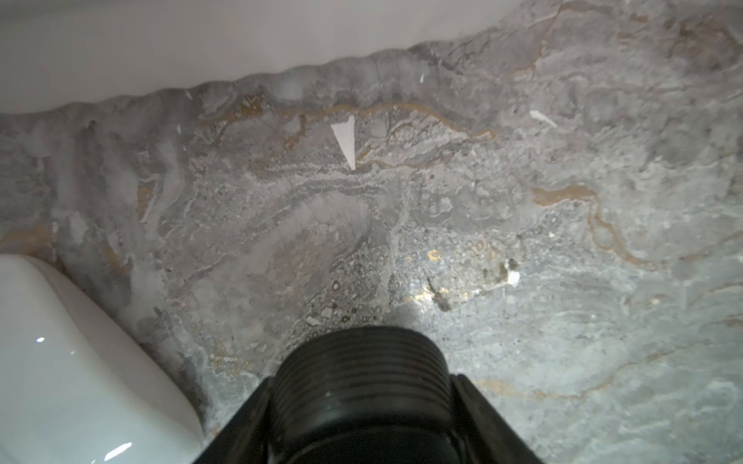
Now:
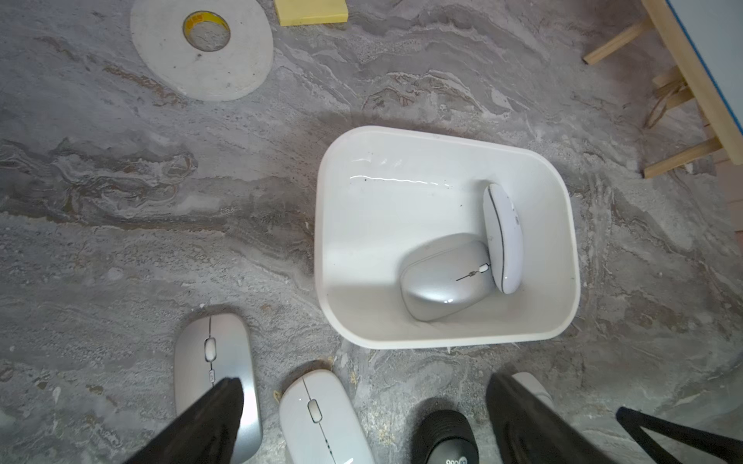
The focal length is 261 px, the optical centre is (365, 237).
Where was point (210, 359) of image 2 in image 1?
out of view
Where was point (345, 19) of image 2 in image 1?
out of view
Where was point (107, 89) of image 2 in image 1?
out of view
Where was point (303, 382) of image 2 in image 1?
out of view
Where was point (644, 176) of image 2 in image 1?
out of view
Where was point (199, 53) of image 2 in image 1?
out of view
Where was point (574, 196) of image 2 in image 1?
out of view
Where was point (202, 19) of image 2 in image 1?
out of view
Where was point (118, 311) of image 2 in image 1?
out of view
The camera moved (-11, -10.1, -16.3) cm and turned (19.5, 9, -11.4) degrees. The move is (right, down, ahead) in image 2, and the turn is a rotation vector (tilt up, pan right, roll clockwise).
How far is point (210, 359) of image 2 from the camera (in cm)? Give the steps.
In image 1: out of view, so can't triangulate
Depth ≈ 19.8 cm
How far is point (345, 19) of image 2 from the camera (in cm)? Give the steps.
In image 1: out of view, so can't triangulate
Depth ≈ 29.3 cm
